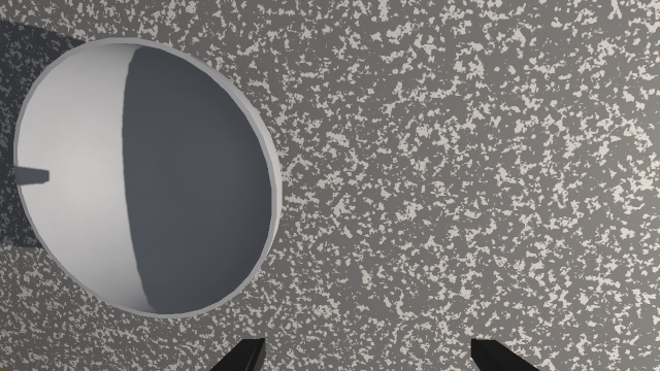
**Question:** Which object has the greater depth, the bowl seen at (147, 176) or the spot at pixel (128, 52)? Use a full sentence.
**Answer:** For the bowl seen at (147, 176) versus the spot at pixel (128, 52), the deeper object is the bowl seen at (147, 176).

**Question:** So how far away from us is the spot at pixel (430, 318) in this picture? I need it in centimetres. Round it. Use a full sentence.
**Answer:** From where the picture was taken, the spot at pixel (430, 318) is about 28 cm away.

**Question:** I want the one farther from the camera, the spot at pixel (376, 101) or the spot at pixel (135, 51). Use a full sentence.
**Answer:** Comparing the spot at pixel (135, 51) and the spot at pixel (376, 101), the more distant object is the spot at pixel (376, 101).

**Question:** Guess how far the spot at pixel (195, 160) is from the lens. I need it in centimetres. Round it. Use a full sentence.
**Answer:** Seen from the camera, the spot at pixel (195, 160) lies at a depth of 28 cm.

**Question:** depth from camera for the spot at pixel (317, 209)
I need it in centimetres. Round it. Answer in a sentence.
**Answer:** The distance between the camera and the spot at pixel (317, 209) comes out to 28 cm.

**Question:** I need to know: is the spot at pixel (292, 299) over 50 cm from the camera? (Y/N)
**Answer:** N

